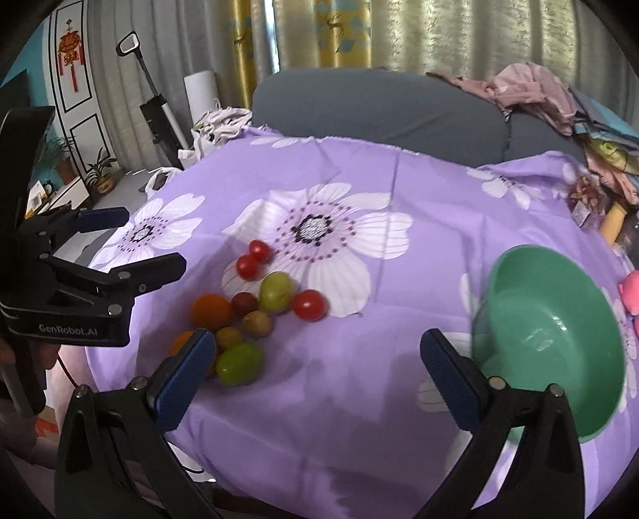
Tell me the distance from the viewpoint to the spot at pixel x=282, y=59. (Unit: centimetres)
80.8 centimetres
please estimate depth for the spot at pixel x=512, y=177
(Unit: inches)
17.6 inches
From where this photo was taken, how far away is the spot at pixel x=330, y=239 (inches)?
11.9 inches
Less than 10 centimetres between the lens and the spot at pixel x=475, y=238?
no
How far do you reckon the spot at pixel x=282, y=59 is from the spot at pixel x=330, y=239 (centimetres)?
102.6 centimetres
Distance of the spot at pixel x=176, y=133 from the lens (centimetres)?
110.9 centimetres
